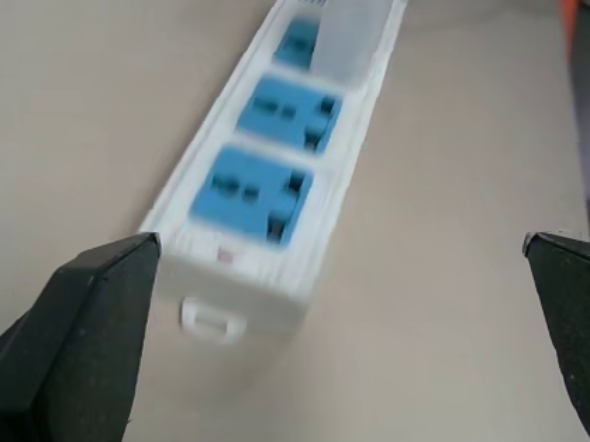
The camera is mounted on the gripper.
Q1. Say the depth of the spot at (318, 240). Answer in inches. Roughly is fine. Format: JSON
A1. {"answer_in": 7}

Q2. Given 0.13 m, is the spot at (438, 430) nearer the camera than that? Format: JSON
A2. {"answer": false}

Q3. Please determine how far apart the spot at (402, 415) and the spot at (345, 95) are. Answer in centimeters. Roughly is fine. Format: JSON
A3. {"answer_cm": 13}

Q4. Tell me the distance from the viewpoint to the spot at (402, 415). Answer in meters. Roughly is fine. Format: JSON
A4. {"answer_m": 0.19}

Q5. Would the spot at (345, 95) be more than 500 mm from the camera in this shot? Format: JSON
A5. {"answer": false}

